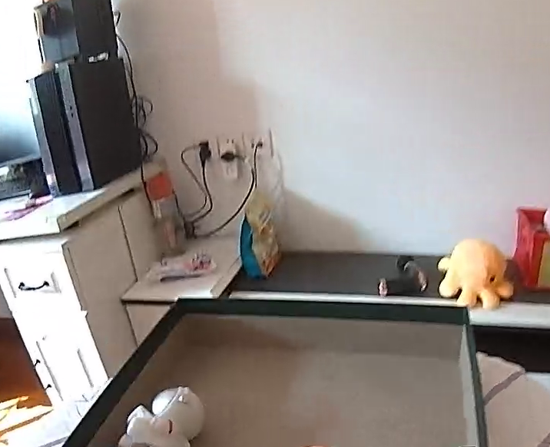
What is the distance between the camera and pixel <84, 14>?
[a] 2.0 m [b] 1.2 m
b
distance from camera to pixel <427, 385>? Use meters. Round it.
0.4 m
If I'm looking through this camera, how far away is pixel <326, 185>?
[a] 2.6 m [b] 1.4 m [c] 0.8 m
b
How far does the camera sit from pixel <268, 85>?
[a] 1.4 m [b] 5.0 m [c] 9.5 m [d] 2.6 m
a
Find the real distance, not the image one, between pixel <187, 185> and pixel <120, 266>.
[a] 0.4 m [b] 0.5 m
a
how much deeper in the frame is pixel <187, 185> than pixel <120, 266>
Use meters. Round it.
0.2 m
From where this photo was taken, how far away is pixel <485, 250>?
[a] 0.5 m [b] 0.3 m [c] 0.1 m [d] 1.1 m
d
